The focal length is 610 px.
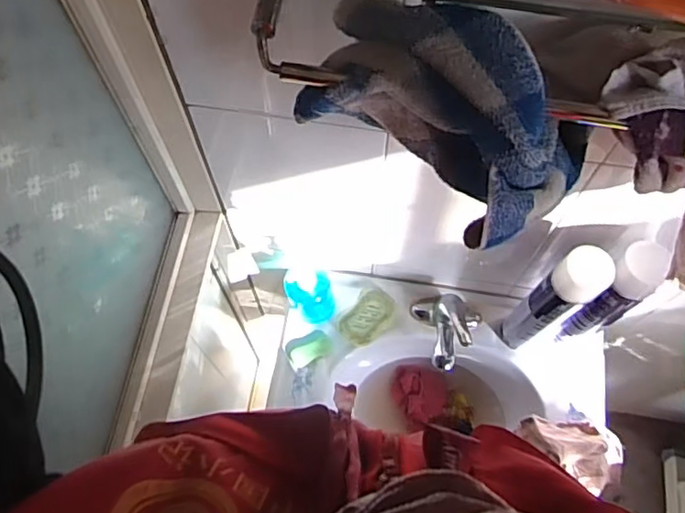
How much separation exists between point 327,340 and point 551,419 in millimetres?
408

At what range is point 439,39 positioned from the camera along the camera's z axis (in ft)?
1.415

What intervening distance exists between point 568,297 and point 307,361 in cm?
46.3

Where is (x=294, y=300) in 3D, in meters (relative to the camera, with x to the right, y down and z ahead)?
(-0.080, 0.073, 1.018)

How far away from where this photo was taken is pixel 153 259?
0.884 metres

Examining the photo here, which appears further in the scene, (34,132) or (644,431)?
(644,431)

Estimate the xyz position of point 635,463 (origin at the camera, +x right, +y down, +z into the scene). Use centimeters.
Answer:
(78.0, 55.2, 162.1)

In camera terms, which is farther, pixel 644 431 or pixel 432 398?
pixel 644 431

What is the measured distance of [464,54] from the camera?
0.428 meters

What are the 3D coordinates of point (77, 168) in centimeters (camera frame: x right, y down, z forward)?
(-27.1, -9.1, 62.4)

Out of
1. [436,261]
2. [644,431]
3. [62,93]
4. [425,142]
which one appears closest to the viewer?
[425,142]

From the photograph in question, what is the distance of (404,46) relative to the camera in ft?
1.440

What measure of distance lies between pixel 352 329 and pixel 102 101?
0.589 metres

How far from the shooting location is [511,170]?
439 mm

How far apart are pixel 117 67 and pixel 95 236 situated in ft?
0.638

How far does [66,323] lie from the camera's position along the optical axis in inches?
26.90

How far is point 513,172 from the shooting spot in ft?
1.443

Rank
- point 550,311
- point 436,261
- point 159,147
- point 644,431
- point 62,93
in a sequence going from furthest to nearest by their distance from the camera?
1. point 644,431
2. point 436,261
3. point 550,311
4. point 159,147
5. point 62,93

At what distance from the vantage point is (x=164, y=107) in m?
0.713

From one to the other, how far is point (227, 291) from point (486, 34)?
0.892 meters

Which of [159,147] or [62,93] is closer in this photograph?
[62,93]

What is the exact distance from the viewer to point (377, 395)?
1.115 metres
